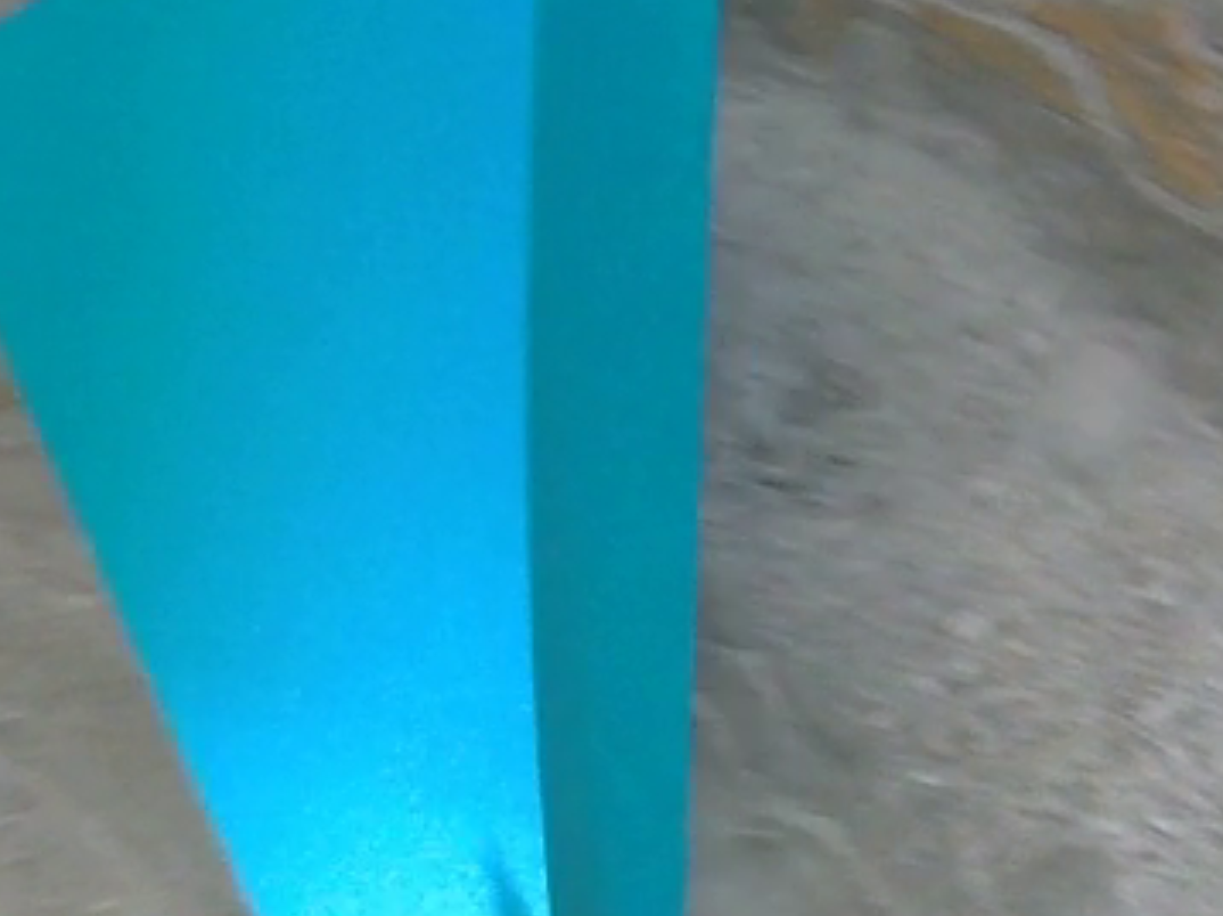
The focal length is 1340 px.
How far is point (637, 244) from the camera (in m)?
0.139
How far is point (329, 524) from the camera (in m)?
0.145
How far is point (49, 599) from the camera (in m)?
0.152
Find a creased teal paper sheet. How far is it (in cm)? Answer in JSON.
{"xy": [264, 179], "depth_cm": 14.1}
